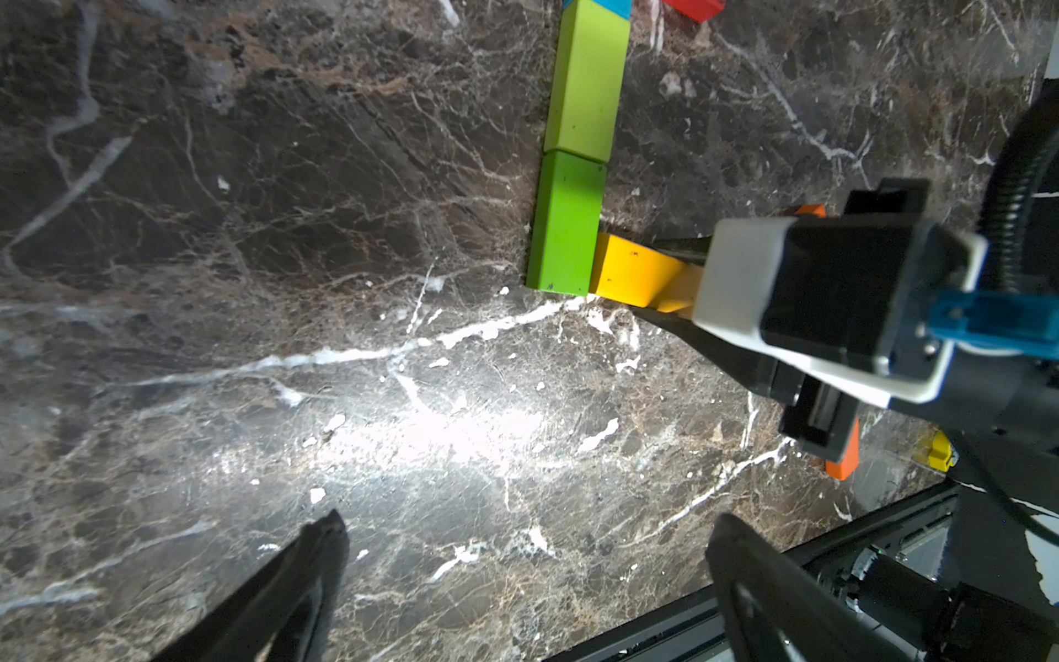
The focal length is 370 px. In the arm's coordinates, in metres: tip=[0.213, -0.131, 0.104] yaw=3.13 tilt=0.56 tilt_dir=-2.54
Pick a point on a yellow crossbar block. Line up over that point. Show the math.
Yellow crossbar block: at (637, 277)
Going straight down, the gripper lands at: (431, 406)
Gap right in the image ≈ 0.108 m
Gap up in the image ≈ 0.055 m
Image right, in the arm's axes = (cos(yaw), sin(yaw)) = (cos(3.13), sin(3.13)) = (-1.000, 0.012)
Image up, in the arm's axes = (-sin(yaw), cos(yaw)) = (-0.012, -1.000)
Move = gap right × image right + gap up × image up = 0.108 × (-1.000, 0.012) + 0.055 × (-0.012, -1.000) = (-0.109, -0.054) m
New position = tip + move = (0.213, -0.131) + (-0.109, -0.054) = (0.104, -0.185) m
Length of the move = √((-0.109)² + (-0.054)²) = 0.122 m
Lined up before moving (within 0.02 m)? 0.122 ≥ 0.02, so no
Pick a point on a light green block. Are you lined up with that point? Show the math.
Light green block: at (593, 31)
Going straight down, the gripper lands at: (431, 406)
Gap right in the image ≈ 0.076 m
Gap up in the image ≈ 0.160 m
Image right, in the arm's axes = (cos(yaw), sin(yaw)) = (cos(3.13), sin(3.13)) = (-1.000, 0.012)
Image up, in the arm's axes = (-sin(yaw), cos(yaw)) = (-0.012, -1.000)
Move = gap right × image right + gap up × image up = 0.076 × (-1.000, 0.012) + 0.160 × (-0.012, -1.000) = (-0.078, -0.159) m
New position = tip + move = (0.213, -0.131) + (-0.078, -0.159) = (0.135, -0.290) m
Length of the move = √((-0.078)² + (-0.159)²) = 0.177 m
Lined up (within 0.02 m)? 0.177 ≥ 0.02, so no
